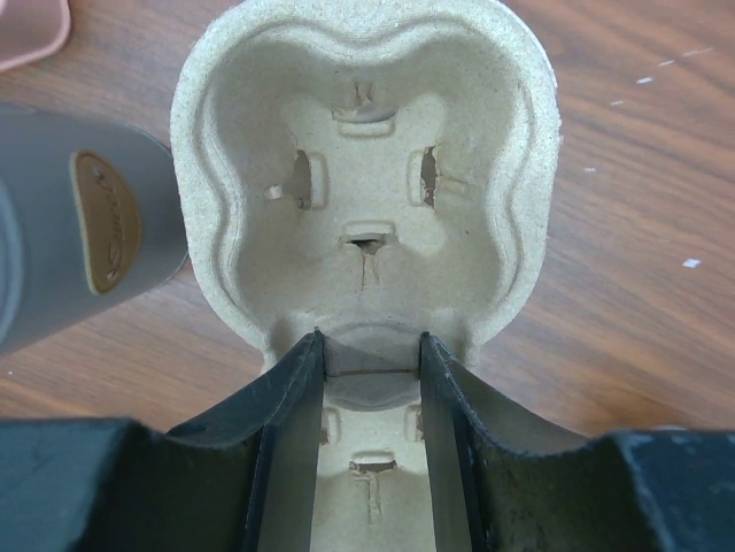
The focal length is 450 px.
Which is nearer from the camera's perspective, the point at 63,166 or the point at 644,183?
the point at 63,166

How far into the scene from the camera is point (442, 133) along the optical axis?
0.505ft

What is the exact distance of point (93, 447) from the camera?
0.033m

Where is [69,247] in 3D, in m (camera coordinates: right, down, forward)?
(-0.109, -0.012, 0.158)

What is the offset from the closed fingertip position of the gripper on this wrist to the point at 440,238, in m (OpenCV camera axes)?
(0.024, -0.034, 0.014)

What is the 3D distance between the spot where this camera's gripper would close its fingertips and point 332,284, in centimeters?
2.3

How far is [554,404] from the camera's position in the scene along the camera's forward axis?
0.961 ft

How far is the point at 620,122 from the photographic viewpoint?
254 millimetres

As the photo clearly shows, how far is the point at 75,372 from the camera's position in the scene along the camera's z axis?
29.2cm

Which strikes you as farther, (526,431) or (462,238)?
(462,238)

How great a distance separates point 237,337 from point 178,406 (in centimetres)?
6.5

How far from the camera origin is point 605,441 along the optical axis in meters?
0.036

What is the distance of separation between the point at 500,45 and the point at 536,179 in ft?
0.116

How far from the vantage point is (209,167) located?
0.404 ft

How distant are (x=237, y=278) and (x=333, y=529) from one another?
4.84 inches

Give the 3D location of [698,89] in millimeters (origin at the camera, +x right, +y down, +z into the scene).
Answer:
(180, -108, 250)

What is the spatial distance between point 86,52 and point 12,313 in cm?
18.3

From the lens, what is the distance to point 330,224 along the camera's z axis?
0.557ft

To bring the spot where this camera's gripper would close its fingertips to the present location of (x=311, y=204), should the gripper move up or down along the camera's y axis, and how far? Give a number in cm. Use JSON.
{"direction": "up", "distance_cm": 4.7}

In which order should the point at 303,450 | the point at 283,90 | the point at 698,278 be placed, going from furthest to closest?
1. the point at 698,278
2. the point at 283,90
3. the point at 303,450

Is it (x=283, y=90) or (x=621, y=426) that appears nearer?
(x=283, y=90)

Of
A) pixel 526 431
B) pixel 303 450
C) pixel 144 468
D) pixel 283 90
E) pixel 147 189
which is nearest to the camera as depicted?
pixel 144 468

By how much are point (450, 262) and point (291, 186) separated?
0.062m

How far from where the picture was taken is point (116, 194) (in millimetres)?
188

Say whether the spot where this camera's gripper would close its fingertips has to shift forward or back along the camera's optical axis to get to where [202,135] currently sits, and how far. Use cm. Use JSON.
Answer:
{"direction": "back", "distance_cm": 2.9}

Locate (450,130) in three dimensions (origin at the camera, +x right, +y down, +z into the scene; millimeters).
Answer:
(24, -50, 149)

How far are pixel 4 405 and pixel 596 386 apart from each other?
1.284 feet
